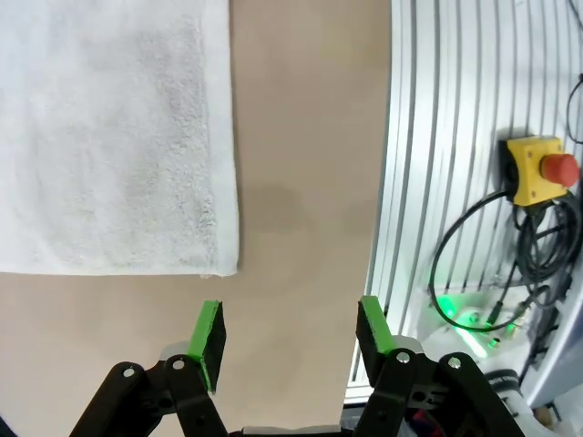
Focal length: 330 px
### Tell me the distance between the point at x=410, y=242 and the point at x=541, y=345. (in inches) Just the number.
15.2

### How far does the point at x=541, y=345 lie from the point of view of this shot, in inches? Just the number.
18.3

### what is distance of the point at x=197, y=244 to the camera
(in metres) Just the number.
0.241

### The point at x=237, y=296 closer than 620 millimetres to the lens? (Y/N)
Y

